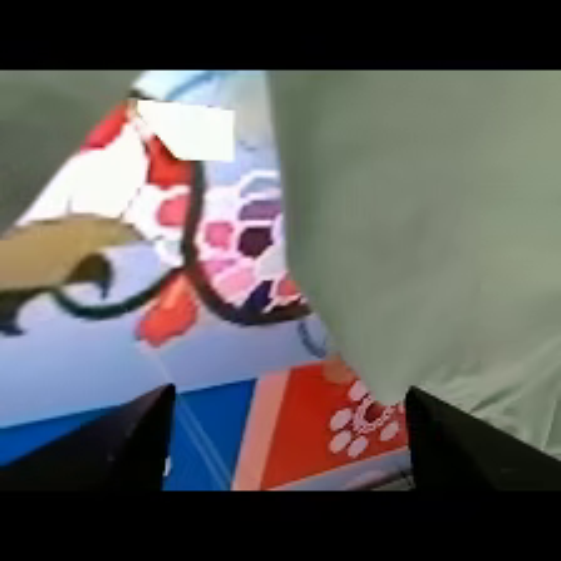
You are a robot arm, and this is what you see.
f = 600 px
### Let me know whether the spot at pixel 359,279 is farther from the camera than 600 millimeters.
nope

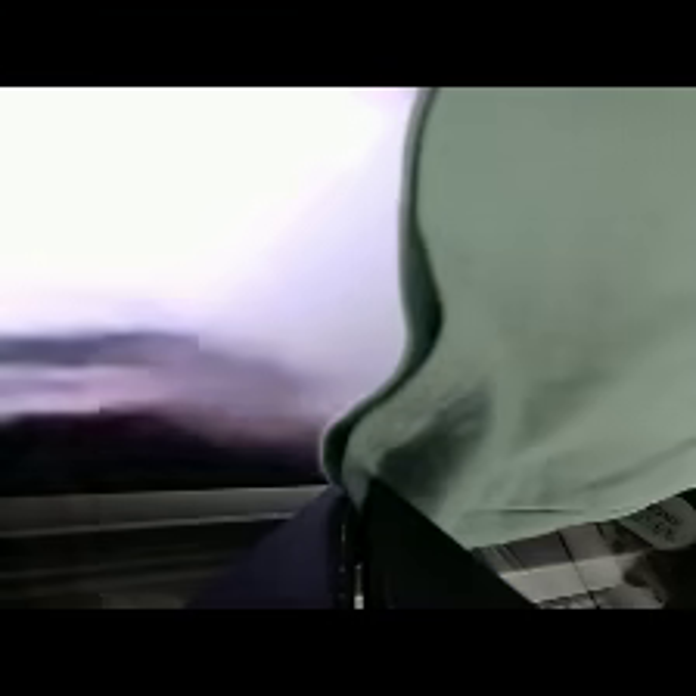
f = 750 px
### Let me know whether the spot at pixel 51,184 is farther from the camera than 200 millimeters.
nope

